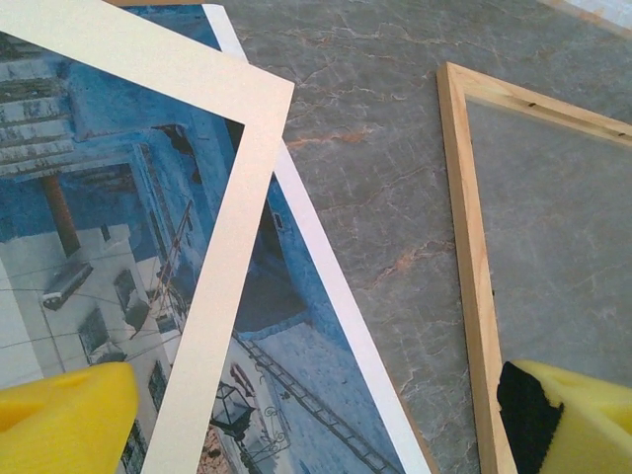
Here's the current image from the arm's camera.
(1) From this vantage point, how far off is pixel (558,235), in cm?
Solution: 34.0 centimeters
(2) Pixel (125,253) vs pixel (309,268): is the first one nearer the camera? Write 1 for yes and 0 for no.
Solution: 1
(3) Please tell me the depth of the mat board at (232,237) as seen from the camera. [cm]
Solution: 22.9 centimeters
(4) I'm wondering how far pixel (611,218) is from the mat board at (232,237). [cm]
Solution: 37.2 centimeters
